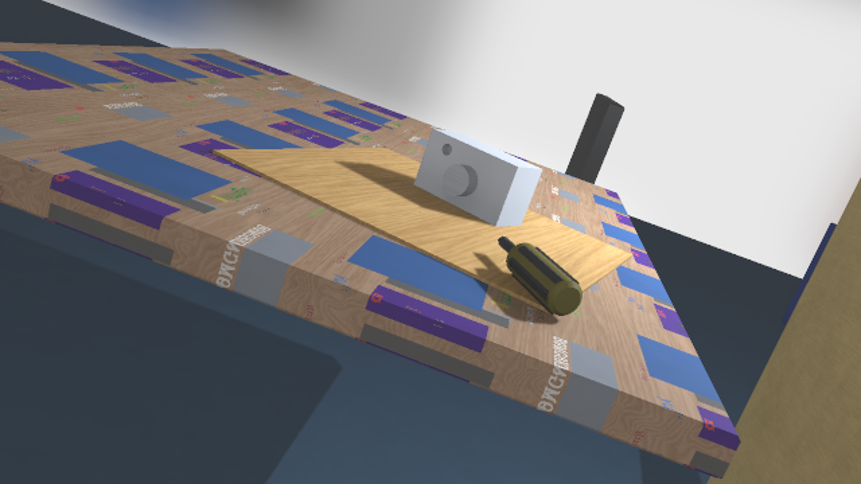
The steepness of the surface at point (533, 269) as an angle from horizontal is 67 deg.
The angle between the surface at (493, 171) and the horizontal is 90 deg.
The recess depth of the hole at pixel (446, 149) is 10 millimeters.
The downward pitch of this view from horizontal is 15 deg.
